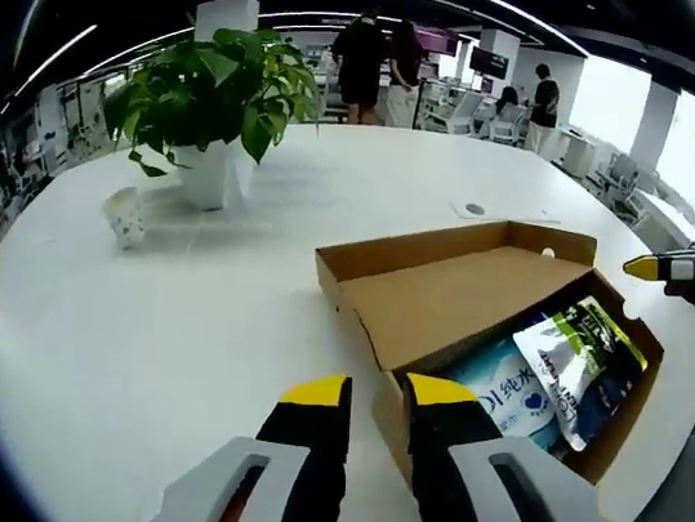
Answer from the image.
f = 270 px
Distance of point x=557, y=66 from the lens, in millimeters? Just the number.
3385
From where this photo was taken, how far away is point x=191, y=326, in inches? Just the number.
10.4
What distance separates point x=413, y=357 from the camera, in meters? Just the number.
0.162
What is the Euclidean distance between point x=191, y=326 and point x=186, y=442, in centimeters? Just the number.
13.0
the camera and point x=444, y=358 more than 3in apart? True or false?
true
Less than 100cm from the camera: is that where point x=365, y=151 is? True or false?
true
